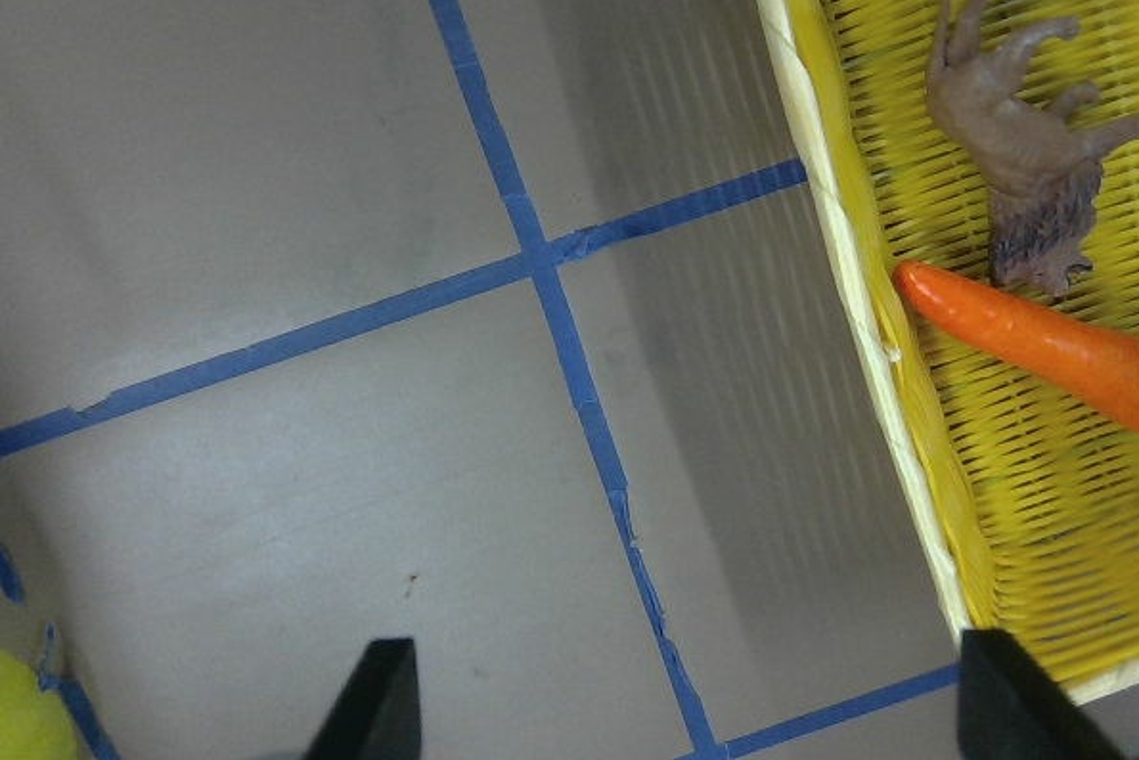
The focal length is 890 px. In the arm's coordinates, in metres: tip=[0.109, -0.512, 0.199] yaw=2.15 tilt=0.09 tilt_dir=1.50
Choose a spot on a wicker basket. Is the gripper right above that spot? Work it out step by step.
Wicker basket: at (1065, 533)
Spot straight below the gripper: (612, 402)
Offset right in the image ≈ 0.186 m
Offset up in the image ≈ -0.062 m
Image right, in the arm's axes = (cos(yaw), sin(yaw)) = (cos(2.15), sin(2.15)) = (-0.547, 0.837)
Image up, in the arm's axes = (-sin(yaw), cos(yaw)) = (-0.837, -0.547)
Move = offset right · image right + offset up · image up = 0.186 · (-0.547, 0.837) + (-0.062) · (-0.837, -0.547) = (-0.050, 0.190) m
Goal = tip + move = (0.109, -0.512) + (-0.050, 0.190) = (0.059, -0.322) m
Length of the move = √((-0.050)² + 0.190²) = 0.196 m
Lined up (within 0.02 m)? 0.196 ≥ 0.02, so no
